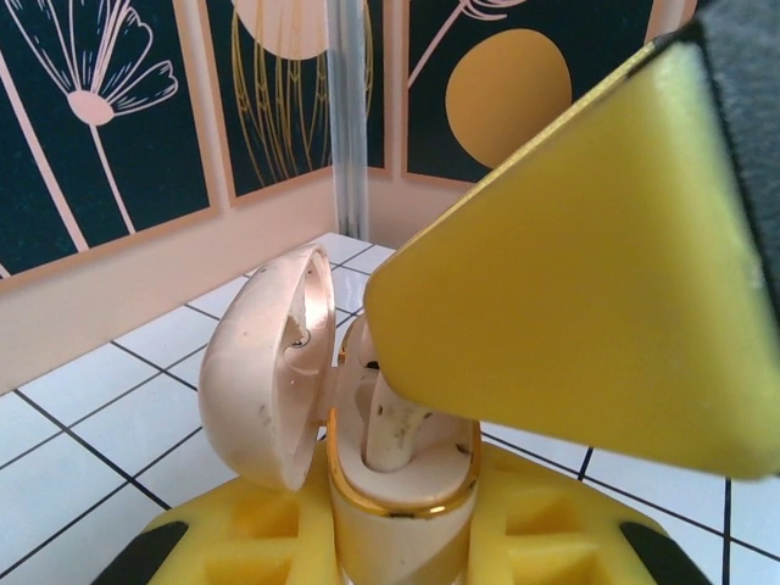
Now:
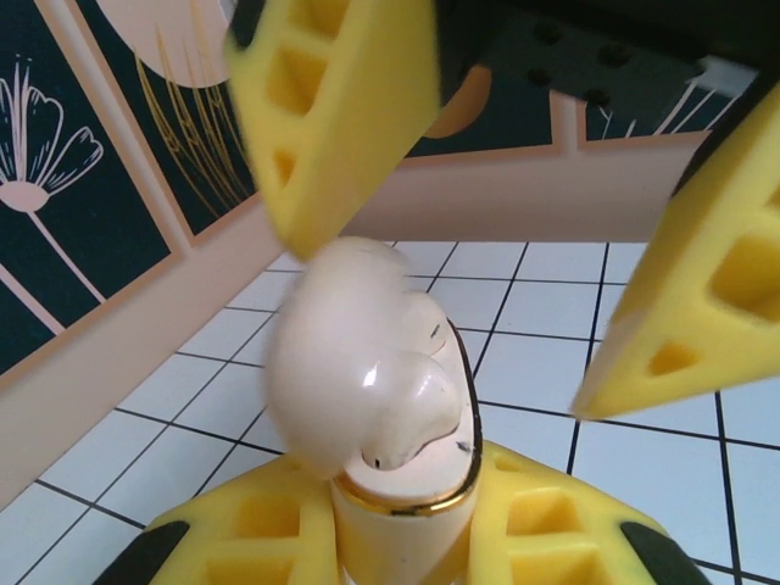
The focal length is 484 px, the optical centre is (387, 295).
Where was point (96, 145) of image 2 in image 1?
[173, 81]
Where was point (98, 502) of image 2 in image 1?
[71, 429]
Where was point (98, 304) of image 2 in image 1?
[127, 234]
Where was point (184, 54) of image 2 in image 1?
[279, 22]
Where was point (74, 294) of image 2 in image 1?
[108, 217]
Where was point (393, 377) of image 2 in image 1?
moved
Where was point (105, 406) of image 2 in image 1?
[102, 337]
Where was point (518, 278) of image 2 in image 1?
hidden
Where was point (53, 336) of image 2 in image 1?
[75, 252]
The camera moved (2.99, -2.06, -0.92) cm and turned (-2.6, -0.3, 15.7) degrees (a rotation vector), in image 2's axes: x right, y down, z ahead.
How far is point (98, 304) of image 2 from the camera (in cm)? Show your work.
Same point in image 1: (127, 234)
Lens distortion: small
With the camera's turn undone = (127, 234) rotated by (2.6, 0.3, -15.7) degrees = (120, 285)
Shift in x = 120 − 98 = 22 px
Pixels from centre = 120 − 387 = -267 px
Depth = (focal length × move right − pixels from centre × move ahead) / shift = (484 × 2.99 − (-267) × (-0.92)) / 22 = (1447.16 − 245.64) / 22 = 1201.52 / 22 = 54.6 cm
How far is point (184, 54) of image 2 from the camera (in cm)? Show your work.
Same point in image 1: (279, 22)
Lens distortion: small
With the camera's turn undone = (279, 22) rotated by (2.6, 0.3, -15.7) degrees = (204, 34)
Shift in x = 204 − 184 = 20 px
Pixels from centre = 204 − 387 = -183 px
Depth = (focal length × move right − pixels from centre × move ahead) / shift = (484 × 2.99 − (-183) × (-0.92)) / 20 = (1447.16 − 168.36) / 20 = 1278.8 / 20 = 63.9 cm
